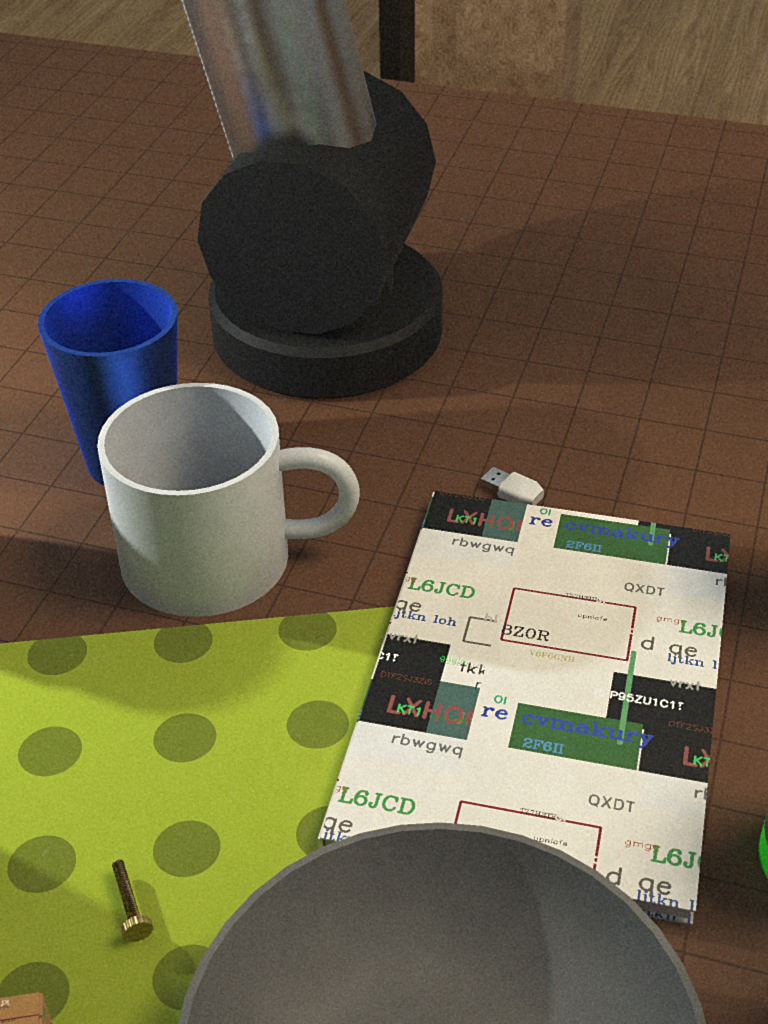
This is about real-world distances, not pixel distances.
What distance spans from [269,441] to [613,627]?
0.185 m

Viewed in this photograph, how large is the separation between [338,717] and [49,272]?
42.1 centimetres

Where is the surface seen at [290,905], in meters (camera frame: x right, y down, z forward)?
(-0.034, 0.145, 0.528)

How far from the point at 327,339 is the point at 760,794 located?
34.6cm

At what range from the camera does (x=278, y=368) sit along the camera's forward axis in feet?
2.622

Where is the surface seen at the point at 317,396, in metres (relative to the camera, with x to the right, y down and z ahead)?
(-0.037, -0.065, 0.806)

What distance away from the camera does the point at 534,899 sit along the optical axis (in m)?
0.536

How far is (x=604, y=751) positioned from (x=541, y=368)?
291 millimetres

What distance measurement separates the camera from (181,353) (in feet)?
2.781

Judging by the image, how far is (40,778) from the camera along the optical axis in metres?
0.613

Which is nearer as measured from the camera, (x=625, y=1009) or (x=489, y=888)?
(x=625, y=1009)

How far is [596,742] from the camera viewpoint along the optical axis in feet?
2.001

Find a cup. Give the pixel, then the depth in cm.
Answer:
[108,329], 75.0 cm

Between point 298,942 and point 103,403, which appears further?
point 103,403

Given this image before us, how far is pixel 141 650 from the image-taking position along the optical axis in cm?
66.8

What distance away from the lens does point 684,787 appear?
1.941ft

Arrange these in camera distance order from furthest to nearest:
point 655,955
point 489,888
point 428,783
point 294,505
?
point 294,505 → point 428,783 → point 489,888 → point 655,955

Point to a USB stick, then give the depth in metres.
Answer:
(513, 486), 0.739 metres

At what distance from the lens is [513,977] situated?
0.532 m
